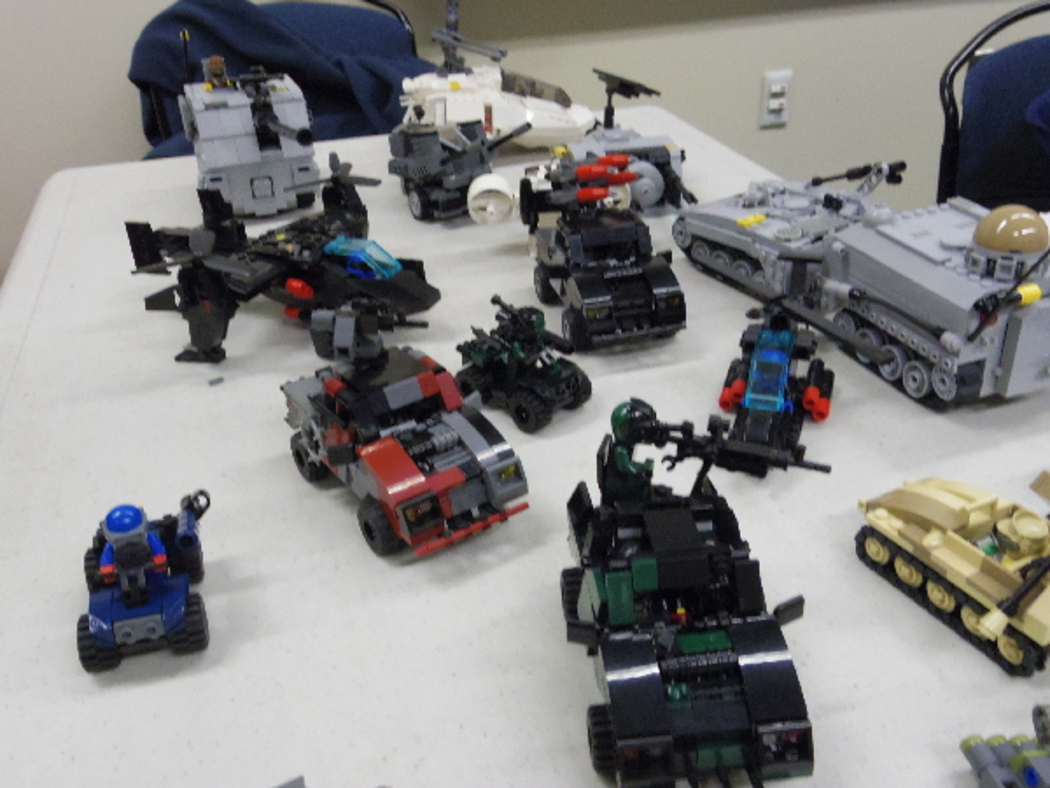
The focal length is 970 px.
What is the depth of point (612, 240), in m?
0.50
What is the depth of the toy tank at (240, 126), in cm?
72.4
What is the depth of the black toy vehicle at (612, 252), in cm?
53.6
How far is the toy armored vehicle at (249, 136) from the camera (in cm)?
72.4
